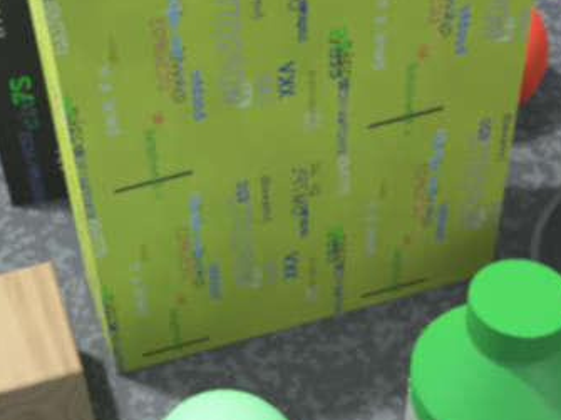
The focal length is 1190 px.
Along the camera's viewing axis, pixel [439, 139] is 46.2 cm out.
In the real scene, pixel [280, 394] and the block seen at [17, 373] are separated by 11.5 cm, point to point.
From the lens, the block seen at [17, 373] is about 42.6 cm away.
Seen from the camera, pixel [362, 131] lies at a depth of 44.5 cm.
